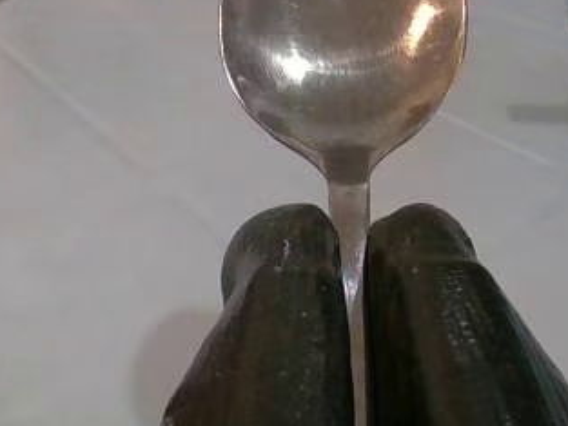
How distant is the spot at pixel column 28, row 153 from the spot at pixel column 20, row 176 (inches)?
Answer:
The distance is about 0.8 inches.
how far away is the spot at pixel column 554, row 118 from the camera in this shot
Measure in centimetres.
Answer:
About 29.2 centimetres from the camera.
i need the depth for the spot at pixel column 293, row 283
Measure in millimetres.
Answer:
77 millimetres.
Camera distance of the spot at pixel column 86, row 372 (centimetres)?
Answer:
Roughly 18.6 centimetres.
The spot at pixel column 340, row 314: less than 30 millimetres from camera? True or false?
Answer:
false
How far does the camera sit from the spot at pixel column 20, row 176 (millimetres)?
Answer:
274 millimetres from the camera.
